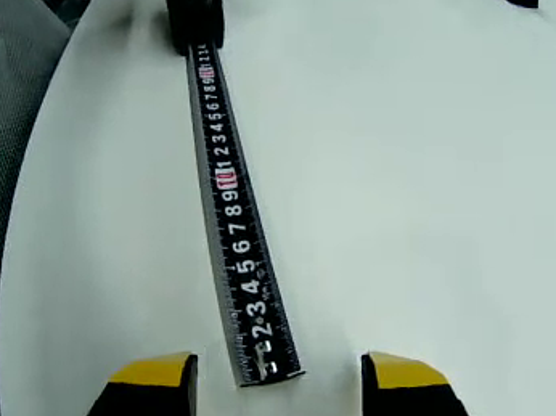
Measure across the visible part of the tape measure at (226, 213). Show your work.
True size ≈ 2.6 cm
Edges: (206, 219), (256, 206)
Size in pixels = √((256 − 206)² + (219 − 206)²) = 52 px
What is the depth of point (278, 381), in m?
0.13
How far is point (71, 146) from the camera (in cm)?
21.2
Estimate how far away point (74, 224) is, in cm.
17.7
